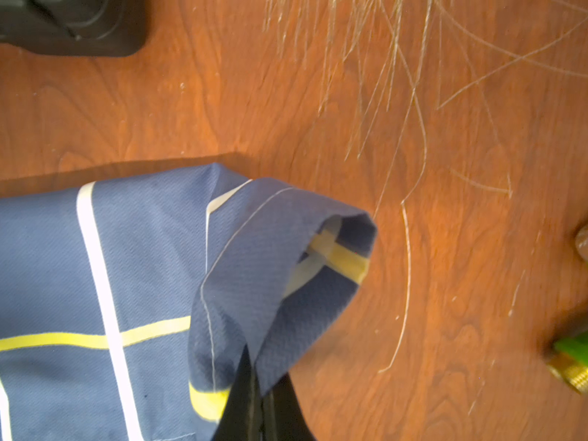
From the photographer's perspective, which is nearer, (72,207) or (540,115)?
(72,207)

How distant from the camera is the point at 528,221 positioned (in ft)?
0.599

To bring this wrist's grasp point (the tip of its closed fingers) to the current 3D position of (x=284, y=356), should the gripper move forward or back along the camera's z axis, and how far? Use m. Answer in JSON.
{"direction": "back", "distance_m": 0.018}

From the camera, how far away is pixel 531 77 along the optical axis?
16.8 centimetres

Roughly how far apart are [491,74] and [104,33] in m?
0.220

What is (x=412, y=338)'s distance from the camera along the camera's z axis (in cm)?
18.8

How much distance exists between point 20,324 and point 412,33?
12.06 inches

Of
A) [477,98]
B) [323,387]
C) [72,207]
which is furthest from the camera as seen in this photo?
[323,387]

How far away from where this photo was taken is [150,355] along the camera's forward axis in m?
0.160

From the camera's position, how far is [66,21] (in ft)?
0.329

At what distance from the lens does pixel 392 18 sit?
6.02 inches

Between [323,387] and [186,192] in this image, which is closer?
[186,192]

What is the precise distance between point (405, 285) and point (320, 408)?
10.6 centimetres

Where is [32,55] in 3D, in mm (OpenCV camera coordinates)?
(-161, -96, 133)

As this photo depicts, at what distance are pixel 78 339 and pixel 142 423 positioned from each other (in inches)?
2.85

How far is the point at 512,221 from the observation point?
182 millimetres

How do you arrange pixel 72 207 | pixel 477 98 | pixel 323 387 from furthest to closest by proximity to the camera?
pixel 323 387, pixel 477 98, pixel 72 207

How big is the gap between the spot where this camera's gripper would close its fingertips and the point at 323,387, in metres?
0.118

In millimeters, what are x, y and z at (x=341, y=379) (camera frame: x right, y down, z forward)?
(34, 108, 188)

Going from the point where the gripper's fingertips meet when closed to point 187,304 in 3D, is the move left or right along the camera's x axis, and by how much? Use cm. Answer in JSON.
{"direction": "left", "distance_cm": 6.0}

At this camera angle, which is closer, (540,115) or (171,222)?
(171,222)

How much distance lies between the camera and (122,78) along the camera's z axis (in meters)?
0.140

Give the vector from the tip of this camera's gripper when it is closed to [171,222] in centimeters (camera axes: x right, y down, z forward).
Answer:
(-6.8, -4.8, 5.4)

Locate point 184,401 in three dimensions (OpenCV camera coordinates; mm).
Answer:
(-78, 119, 167)

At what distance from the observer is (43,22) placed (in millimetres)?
98

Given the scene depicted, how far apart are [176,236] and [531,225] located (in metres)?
0.233

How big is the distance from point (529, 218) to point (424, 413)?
0.487 feet
